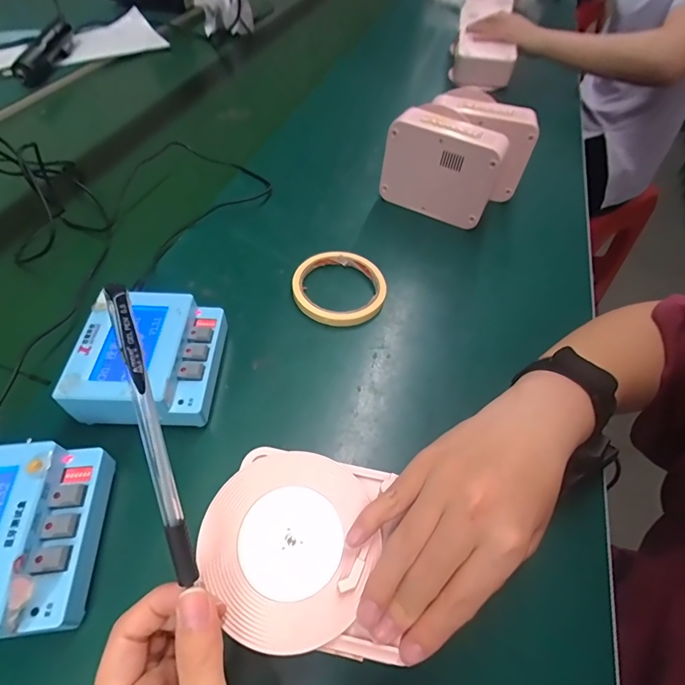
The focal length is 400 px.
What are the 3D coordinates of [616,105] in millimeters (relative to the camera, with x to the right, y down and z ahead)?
(562, -485, 828)

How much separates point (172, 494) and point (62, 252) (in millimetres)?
382

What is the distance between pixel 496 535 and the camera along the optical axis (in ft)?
0.635

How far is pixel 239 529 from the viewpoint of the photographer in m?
0.232

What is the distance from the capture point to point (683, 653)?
215mm

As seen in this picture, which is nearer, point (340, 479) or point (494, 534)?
point (494, 534)

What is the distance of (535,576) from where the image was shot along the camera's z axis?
0.851ft

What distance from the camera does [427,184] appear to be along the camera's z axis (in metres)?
0.460

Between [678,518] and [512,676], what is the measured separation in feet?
0.539

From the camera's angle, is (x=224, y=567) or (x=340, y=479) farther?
(x=340, y=479)

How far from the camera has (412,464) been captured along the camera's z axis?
23.1 centimetres

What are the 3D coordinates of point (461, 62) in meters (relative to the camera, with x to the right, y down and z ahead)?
(0.206, -0.483, 0.699)

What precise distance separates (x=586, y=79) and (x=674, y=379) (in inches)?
30.33

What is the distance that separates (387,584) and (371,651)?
0.124ft

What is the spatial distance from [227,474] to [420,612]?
0.520ft

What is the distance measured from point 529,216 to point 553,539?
42.0cm

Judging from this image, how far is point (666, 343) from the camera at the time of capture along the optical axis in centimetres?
30.4

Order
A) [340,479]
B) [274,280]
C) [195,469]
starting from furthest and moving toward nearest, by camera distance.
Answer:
[274,280] → [195,469] → [340,479]

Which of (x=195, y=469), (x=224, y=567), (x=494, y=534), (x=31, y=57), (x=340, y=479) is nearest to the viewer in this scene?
(x=494, y=534)

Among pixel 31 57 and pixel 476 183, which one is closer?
pixel 476 183

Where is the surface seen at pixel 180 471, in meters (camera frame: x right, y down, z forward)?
(-0.117, 0.093, 0.291)

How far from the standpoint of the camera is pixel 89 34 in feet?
2.557

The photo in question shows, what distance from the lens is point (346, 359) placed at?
14.27 inches
